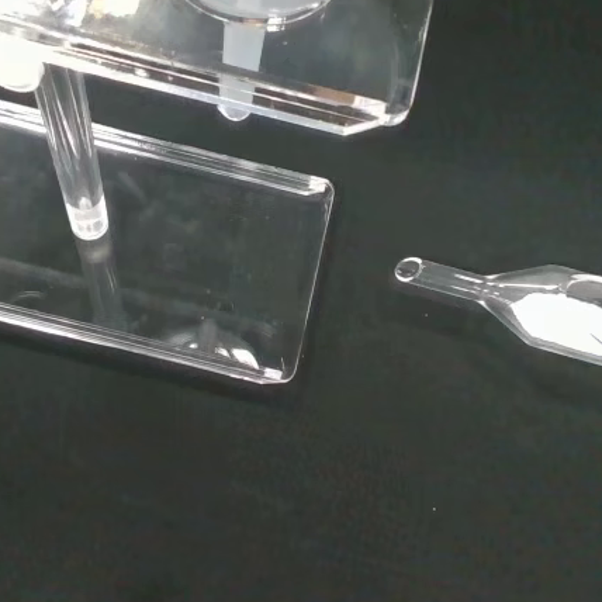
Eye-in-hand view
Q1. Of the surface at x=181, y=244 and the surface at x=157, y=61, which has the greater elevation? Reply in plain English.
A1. The one that's higher is the surface at x=157, y=61.

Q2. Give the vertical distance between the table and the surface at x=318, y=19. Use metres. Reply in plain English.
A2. The surface at x=318, y=19 is 0.18 m above the table.

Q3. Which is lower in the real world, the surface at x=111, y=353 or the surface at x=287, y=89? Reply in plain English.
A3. The one that's lower is the surface at x=111, y=353.

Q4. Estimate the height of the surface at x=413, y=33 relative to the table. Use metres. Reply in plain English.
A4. The surface at x=413, y=33 is 0.18 m above the table.

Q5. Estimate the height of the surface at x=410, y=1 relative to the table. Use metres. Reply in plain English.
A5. Measured up from the table, the surface at x=410, y=1 is at 0.18 m.

